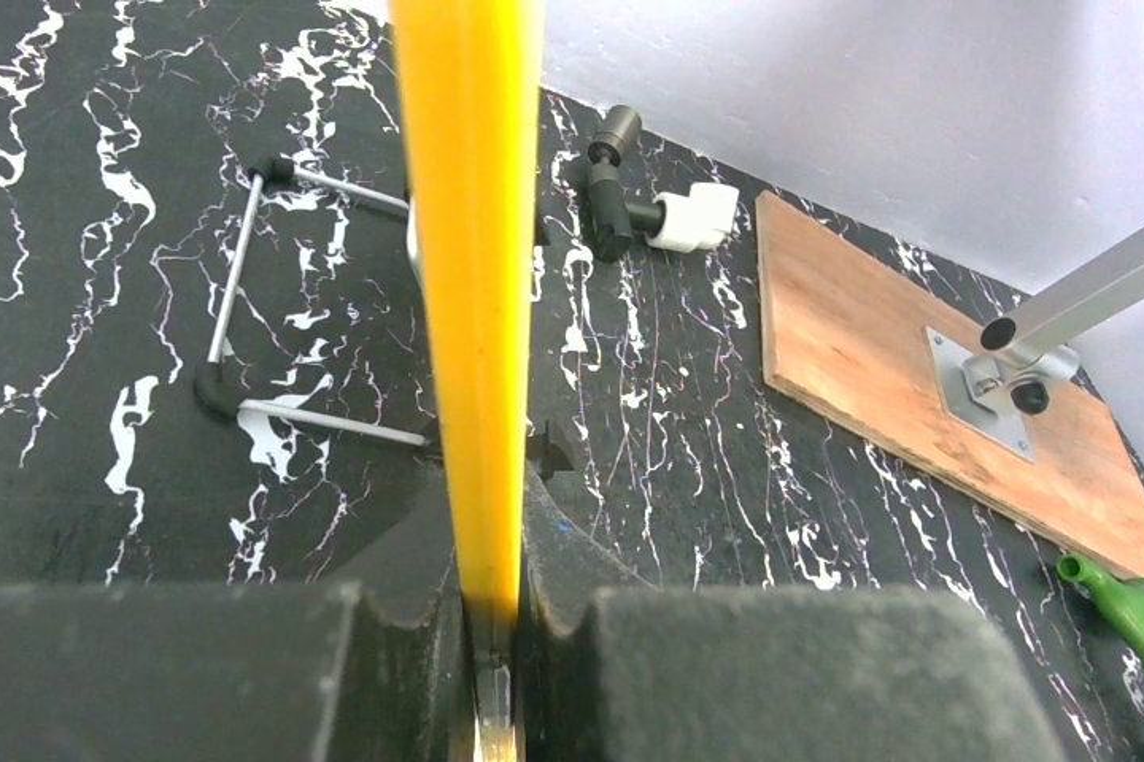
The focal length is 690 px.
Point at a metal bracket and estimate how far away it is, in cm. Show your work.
Location: (998, 424)
Opposite edges: (928, 342), (1023, 458)
Size in pixels = √((1023 − 928)² + (458 − 342)²) = 150 px
Real size ≈ 11.7 cm
Distance = focal length × real size / size in pixels = 690 × 11.7 / 150 = 53.8 cm
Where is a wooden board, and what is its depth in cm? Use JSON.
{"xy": [849, 316], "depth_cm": 54.5}
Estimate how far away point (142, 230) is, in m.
0.314
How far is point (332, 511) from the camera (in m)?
0.285
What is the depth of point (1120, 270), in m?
0.453
